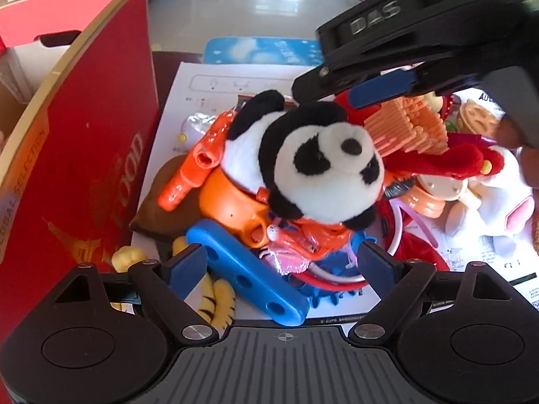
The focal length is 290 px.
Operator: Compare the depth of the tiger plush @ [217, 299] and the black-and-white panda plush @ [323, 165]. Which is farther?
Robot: the tiger plush
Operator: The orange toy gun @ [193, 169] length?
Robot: about 10.6 centimeters
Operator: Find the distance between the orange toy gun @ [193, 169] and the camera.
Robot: about 24.7 centimeters
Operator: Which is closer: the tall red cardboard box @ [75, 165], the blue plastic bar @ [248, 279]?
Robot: the tall red cardboard box
